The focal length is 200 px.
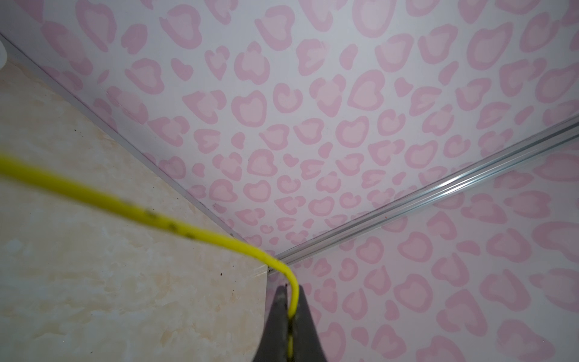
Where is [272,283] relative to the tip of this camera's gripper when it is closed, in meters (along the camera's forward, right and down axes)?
(0.553, -0.047, 0.252)

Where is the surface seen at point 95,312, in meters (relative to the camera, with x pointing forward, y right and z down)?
(0.268, -0.256, 0.162)

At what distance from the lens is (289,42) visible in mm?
352

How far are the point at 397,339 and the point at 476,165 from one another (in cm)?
41.6

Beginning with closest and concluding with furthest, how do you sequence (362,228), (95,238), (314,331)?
(314,331)
(95,238)
(362,228)

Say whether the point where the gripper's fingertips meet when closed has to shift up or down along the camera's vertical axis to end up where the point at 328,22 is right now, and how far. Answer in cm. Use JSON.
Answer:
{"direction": "up", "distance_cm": 30.2}

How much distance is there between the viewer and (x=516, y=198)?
43.1cm

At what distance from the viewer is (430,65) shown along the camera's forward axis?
0.380 metres

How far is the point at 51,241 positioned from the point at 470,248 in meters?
0.709

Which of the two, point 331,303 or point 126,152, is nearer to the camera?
point 126,152

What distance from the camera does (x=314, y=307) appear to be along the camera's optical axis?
0.531m

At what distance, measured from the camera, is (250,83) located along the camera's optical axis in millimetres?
385

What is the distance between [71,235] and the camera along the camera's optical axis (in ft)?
0.922

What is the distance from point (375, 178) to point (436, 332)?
0.308 meters

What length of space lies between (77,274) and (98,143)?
0.703ft

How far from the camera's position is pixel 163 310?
1.106ft

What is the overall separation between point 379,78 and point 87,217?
541 millimetres

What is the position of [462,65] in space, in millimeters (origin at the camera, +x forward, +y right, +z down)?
(381, 329, -206)

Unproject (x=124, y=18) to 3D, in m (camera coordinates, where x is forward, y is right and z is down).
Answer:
(0.325, -0.263, -0.246)

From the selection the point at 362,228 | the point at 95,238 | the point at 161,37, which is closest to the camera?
the point at 95,238

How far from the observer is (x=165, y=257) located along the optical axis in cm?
37.7

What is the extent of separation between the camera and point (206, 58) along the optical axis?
0.359 m

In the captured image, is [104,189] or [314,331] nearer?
[314,331]

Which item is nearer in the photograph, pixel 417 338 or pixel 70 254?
pixel 70 254

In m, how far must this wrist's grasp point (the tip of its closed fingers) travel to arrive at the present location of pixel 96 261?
0.344

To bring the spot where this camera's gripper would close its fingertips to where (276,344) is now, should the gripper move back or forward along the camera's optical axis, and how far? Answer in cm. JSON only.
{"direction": "back", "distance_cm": 3.2}

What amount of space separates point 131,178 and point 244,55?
30.5 centimetres
